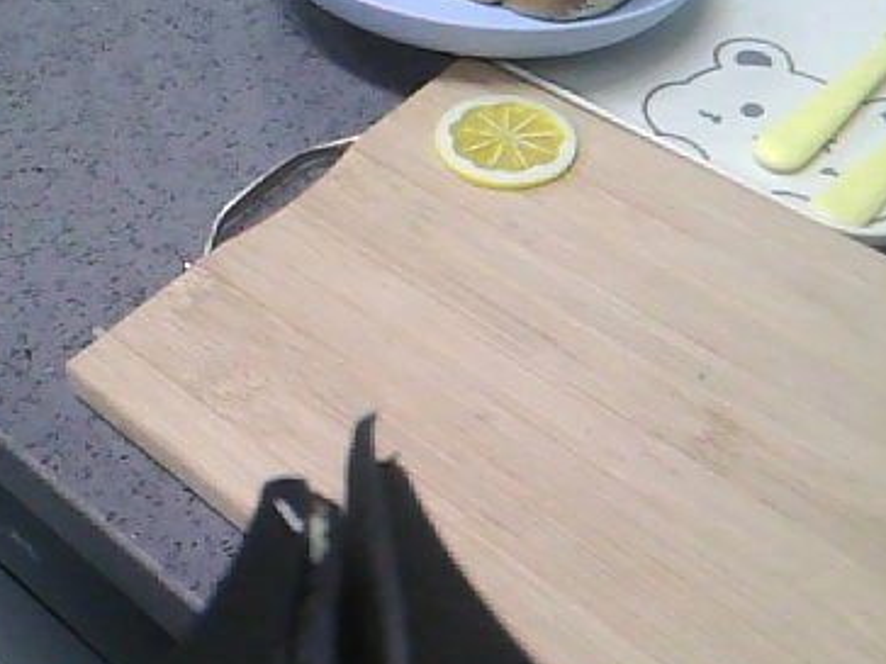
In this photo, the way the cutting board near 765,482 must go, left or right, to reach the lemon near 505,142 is left.
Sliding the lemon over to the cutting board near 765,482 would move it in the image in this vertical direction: down.
